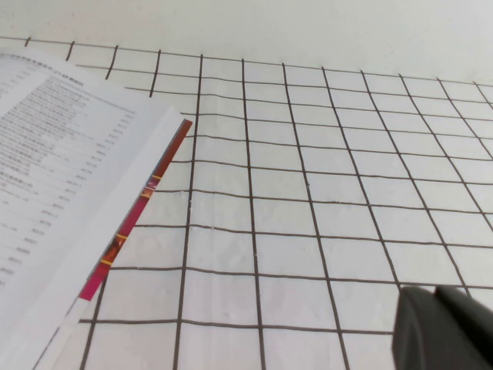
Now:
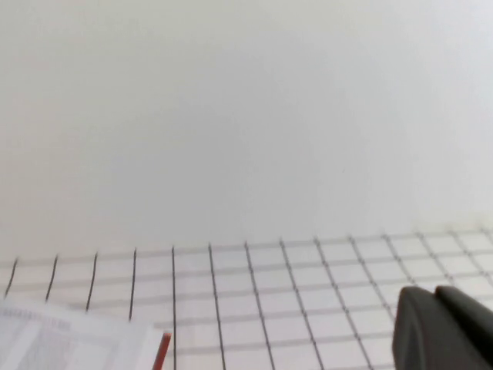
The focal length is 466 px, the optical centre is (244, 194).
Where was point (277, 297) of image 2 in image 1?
[313, 110]
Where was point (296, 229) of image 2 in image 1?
[341, 56]
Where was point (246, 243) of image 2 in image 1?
[282, 63]
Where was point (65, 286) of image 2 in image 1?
[81, 63]
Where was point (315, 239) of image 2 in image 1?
[361, 72]
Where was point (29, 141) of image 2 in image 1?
out of view
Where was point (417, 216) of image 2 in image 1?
[478, 64]
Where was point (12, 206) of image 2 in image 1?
out of view
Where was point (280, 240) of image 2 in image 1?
[321, 69]
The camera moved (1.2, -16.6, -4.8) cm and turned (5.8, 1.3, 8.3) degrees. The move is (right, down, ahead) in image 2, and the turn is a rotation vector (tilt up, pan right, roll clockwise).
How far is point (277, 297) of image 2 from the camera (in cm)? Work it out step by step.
In image 1: (313, 110)
Lens distortion: small
Without the rotation = (313, 110) rotated by (-5.8, -1.3, -8.3) degrees = (292, 150)
Disparity in y = 150 - 297 = -147 px
Pixels from centre = 150 - 194 = -44 px
Depth = (focal length * move down - pixels from centre * move ahead) / disparity = (466 * (-16.6) - (-44) * (-4.8)) / (-147) = (-7735.6 - 211.2) / (-147) = -7946.8 / (-147) = 54.1 cm
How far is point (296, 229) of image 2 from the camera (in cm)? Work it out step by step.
In image 1: (341, 56)
Lens distortion: small
Without the rotation = (341, 56) rotated by (-5.8, -1.3, -8.3) degrees = (311, 95)
Disparity in y = 95 - 229 = -134 px
Pixels from centre = 95 - 194 = -99 px
Depth = (focal length * move down - pixels from centre * move ahead) / disparity = (466 * (-16.6) - (-99) * (-4.8)) / (-134) = (-7735.6 - 475.2) / (-134) = -8210.8 / (-134) = 61.3 cm
